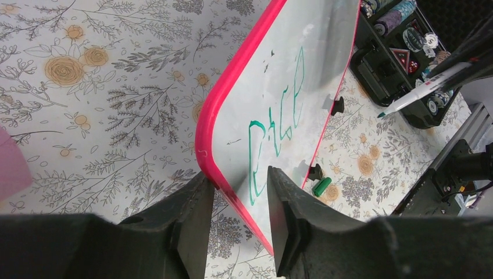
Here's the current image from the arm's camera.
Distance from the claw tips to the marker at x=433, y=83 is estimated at 18 cm.
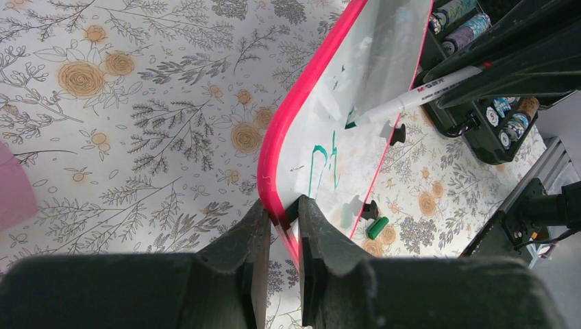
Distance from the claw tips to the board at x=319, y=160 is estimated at 3 cm.
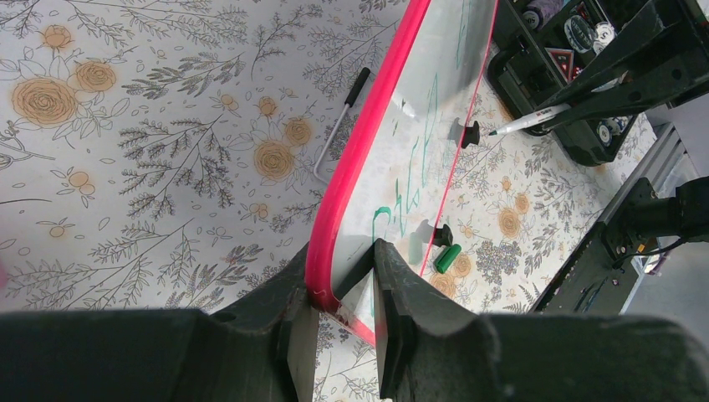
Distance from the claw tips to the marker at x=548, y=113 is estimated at 25 cm.
